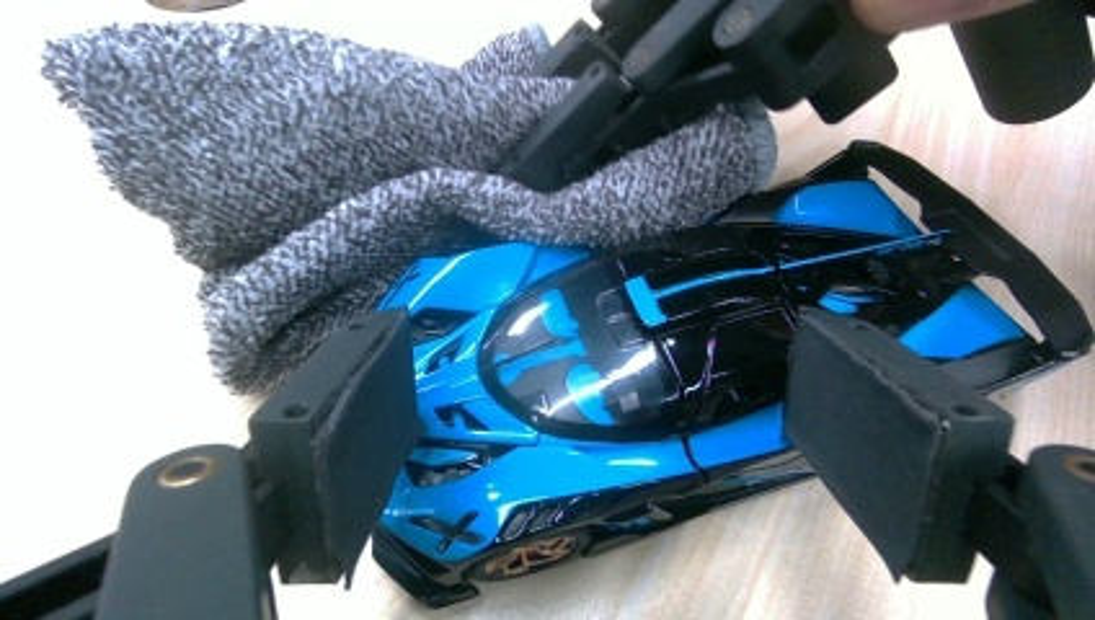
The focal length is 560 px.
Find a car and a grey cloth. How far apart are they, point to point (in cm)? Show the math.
Car: pixel (603, 355), depth ≈ 10.6 cm
Grey cloth: pixel (306, 145), depth ≈ 11.6 cm
Gap in the image plane ≈ 7.4 cm
Depth gap = 11.6 - 10.6 = 1.0 cm
Total distance = √(gap in the image plane² + depth gap²) = √(7.4² + 1.0²) = 7.5 cm
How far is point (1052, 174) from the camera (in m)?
0.197
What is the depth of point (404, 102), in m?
0.121
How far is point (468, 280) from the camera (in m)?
0.121
